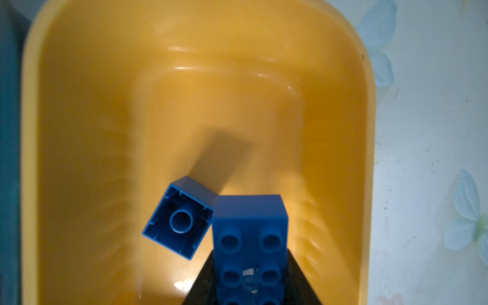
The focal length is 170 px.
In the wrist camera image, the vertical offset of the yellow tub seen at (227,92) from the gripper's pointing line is 0.069 m up.
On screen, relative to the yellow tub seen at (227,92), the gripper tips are lower.
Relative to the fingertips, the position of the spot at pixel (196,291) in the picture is lower.
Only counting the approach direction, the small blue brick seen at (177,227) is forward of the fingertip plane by 0.011 m.
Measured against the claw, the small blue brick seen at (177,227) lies left.
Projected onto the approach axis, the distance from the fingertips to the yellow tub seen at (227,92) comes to 0.089 m.
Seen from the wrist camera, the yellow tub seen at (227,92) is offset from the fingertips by 0.015 m left.
